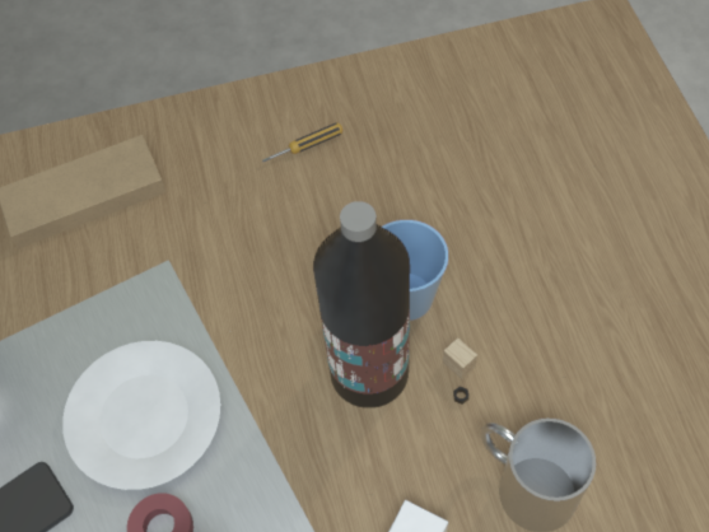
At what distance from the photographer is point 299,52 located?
2108 millimetres

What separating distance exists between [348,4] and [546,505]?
155.6 cm

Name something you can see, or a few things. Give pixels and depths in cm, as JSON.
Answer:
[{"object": "mug", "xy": [545, 470], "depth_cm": 98.0}, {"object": "screwdriver", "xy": [311, 140], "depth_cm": 120.0}]

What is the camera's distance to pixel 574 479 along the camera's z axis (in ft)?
3.145

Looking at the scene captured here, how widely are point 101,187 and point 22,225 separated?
10.5 centimetres

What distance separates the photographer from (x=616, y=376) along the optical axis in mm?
1034

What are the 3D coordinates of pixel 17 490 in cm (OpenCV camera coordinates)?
(-35.5, 23.7, 98.6)

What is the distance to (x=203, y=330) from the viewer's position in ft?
3.554

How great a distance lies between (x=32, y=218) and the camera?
1.142 metres

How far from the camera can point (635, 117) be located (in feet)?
3.987

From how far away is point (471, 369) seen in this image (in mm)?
1043

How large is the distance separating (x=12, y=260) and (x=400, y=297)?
1.807 feet

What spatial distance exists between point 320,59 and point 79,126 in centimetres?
93.5

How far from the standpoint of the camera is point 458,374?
1.036 meters

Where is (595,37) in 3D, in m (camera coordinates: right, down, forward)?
(0.328, -0.311, 1.289)
